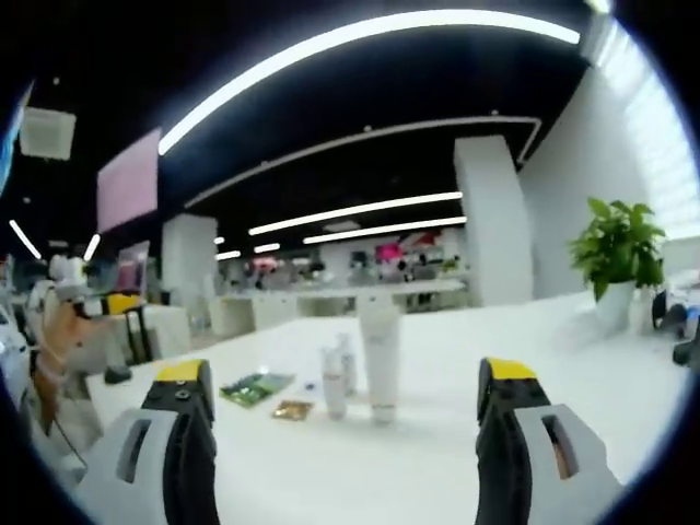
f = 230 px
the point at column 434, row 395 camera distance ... 37.9 centimeters
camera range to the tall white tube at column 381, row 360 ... 30.5 centimeters
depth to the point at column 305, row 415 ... 33.8 centimeters
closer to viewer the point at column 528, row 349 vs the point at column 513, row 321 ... the point at column 528, row 349
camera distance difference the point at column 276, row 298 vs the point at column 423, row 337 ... 225.6 centimeters
